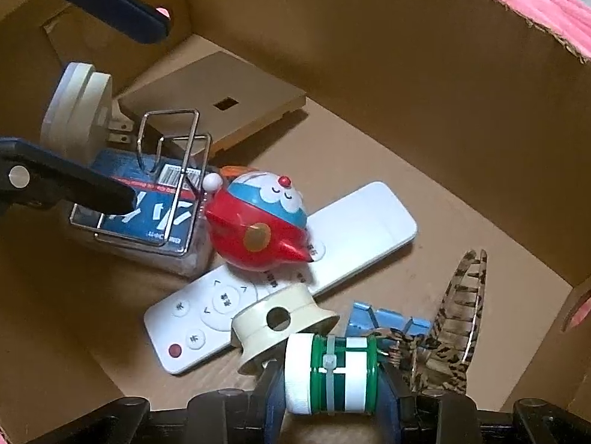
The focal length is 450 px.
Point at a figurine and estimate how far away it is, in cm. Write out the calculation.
Position in the image: (257, 217)
Edges: (248, 172), (266, 270)
Size in the image = sqrt((266 - 248)^2 + (270 - 172)^2) = 100 px
True size ≈ 4.3 cm
Depth = focal length * true size / size in the image = 450 * 4.3 / 100 = 19.4 cm
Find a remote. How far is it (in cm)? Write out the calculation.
Position in the image: (366, 226)
Edges: (154, 346), (402, 204)
Size in the image = sqrt((402 - 154)^2 + (346 - 204)^2) = 286 px
True size ≈ 14.5 cm
Depth = focal length * true size / size in the image = 450 * 14.5 / 286 = 22.8 cm
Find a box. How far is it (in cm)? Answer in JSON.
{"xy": [506, 142], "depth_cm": 19.5}
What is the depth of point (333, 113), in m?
0.27
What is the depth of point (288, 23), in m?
0.23
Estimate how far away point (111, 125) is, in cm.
23.8
